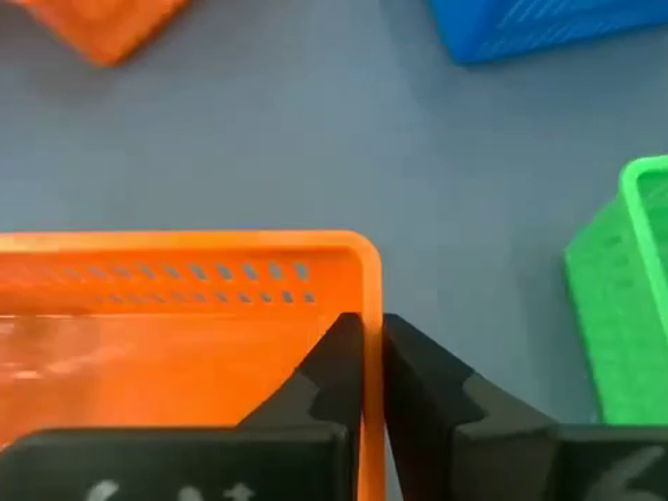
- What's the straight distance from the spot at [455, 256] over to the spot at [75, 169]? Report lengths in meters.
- approximately 0.163 m
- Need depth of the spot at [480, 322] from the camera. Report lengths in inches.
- approximately 7.4 in
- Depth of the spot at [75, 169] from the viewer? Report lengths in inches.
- approximately 7.2 in
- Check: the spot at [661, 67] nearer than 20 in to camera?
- yes
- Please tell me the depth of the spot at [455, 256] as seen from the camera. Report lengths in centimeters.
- approximately 19.3 cm
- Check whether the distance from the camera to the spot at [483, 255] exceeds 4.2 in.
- yes
